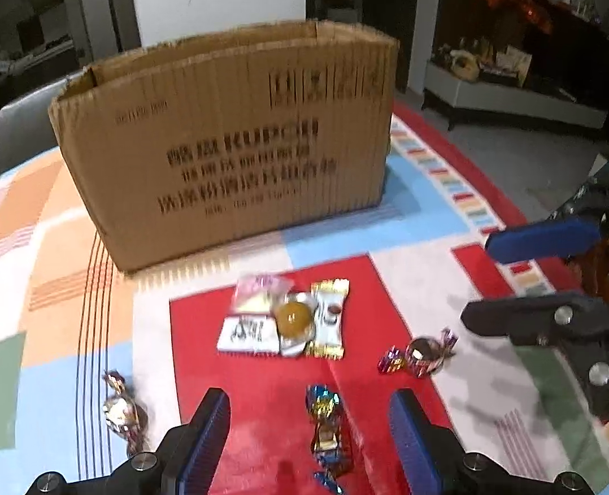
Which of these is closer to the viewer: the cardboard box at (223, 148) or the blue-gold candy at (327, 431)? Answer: the blue-gold candy
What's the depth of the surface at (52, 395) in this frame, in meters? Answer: about 0.187 m
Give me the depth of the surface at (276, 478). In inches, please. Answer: about 6.2 in
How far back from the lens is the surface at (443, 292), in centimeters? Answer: about 24.7 cm
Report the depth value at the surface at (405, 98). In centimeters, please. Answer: about 247.1 cm
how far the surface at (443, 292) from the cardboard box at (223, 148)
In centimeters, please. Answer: about 18.9 cm
